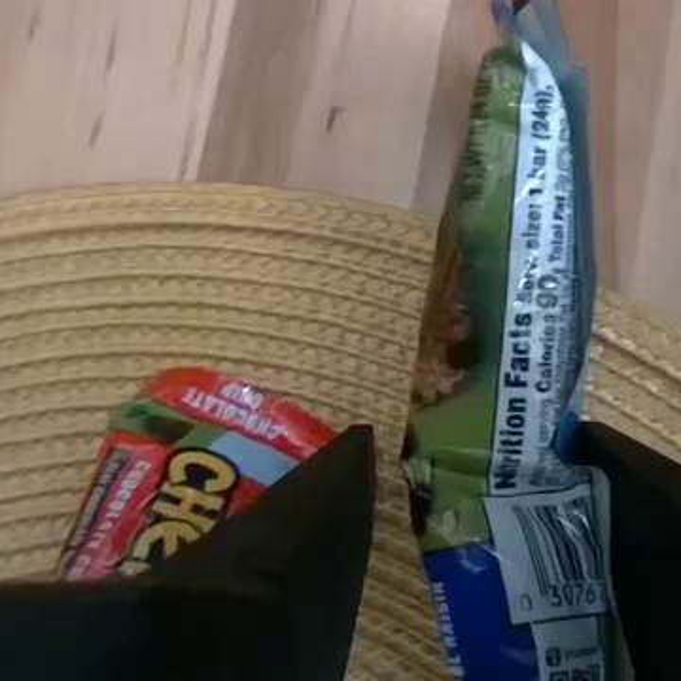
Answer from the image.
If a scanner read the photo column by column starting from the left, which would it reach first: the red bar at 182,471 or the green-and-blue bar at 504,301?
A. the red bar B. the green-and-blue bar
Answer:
A.
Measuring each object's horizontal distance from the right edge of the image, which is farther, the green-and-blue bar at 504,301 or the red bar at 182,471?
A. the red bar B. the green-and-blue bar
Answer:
A.
